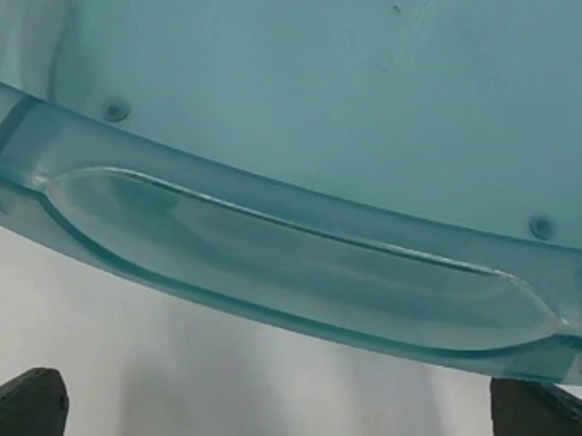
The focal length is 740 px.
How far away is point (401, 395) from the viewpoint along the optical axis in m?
0.19

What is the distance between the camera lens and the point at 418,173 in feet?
0.71

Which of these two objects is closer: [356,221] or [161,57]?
[356,221]

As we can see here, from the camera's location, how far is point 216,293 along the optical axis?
120mm

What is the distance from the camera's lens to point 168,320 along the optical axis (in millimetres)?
194

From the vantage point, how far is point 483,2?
0.811ft

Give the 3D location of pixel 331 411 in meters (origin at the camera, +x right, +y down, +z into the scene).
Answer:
(0.010, 0.050, 0.187)

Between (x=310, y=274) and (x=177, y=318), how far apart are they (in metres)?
0.09

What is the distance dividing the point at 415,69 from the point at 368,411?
0.11 m

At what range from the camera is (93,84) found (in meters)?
0.22

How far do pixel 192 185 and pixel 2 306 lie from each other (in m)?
0.10

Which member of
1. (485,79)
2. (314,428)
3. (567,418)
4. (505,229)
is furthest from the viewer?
(485,79)

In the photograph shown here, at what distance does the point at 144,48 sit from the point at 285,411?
0.12 meters

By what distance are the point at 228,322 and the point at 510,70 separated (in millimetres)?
119

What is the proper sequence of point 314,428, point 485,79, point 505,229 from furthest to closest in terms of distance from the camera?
point 485,79, point 505,229, point 314,428

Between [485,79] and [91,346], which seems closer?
[91,346]

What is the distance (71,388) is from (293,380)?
0.06 meters

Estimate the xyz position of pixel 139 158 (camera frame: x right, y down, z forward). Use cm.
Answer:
(-2.4, -0.9, 11.8)

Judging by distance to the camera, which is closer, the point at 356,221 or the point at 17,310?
the point at 356,221

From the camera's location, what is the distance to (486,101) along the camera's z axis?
0.23 meters

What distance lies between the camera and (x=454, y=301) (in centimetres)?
11.5

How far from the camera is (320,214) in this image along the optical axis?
116 millimetres

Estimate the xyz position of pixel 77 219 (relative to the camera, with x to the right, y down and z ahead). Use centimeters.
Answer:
(-3.4, 0.1, 11.9)
